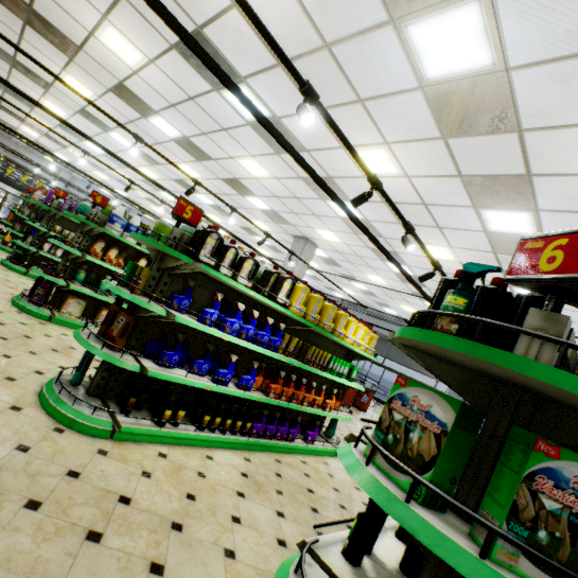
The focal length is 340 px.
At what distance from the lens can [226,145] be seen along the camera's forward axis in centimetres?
803

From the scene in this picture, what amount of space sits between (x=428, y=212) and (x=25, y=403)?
702cm

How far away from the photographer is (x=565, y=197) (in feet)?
16.2

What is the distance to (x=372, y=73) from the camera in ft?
14.1

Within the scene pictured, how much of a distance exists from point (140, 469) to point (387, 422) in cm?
254

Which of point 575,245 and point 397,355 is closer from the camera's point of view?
point 575,245

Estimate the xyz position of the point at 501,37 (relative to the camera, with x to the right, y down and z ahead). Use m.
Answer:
(1.97, -2.34, 3.32)

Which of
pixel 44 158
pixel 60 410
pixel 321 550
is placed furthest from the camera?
pixel 44 158

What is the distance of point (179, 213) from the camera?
3.68 meters

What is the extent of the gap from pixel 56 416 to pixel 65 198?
839 centimetres

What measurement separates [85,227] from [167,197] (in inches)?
430

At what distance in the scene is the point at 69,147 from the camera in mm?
15518

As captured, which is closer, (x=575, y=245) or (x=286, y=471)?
(x=575, y=245)

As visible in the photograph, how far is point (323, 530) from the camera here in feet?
11.4

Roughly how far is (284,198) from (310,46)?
212 inches

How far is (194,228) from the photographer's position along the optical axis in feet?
13.7

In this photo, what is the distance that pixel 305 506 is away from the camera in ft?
12.4

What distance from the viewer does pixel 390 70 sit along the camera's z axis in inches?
164

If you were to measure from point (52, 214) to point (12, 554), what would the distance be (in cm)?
958

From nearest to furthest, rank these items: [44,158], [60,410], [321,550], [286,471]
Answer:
[321,550] → [60,410] → [286,471] → [44,158]

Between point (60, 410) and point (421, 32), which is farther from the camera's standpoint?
point (421, 32)

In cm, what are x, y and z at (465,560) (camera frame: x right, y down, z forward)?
(49, 77, 97)

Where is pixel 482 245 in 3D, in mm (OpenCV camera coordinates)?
(3970, -893, 7273)
